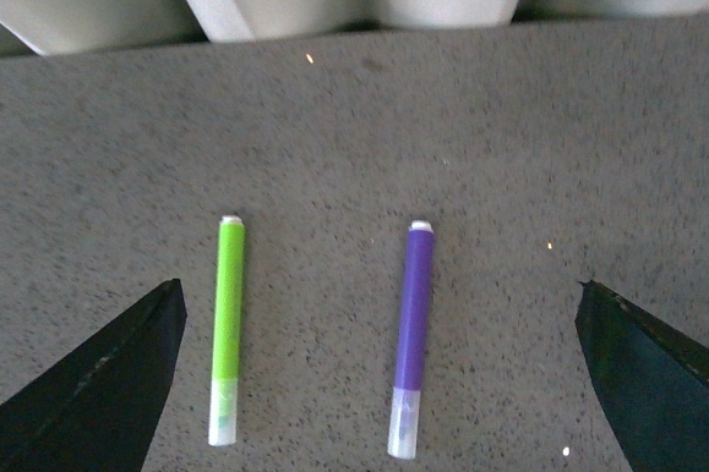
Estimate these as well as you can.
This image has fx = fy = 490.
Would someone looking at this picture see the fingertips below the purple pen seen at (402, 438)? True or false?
False
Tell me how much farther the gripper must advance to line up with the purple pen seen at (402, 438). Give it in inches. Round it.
3
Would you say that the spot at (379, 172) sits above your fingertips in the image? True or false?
True
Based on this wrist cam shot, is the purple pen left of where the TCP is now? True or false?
False
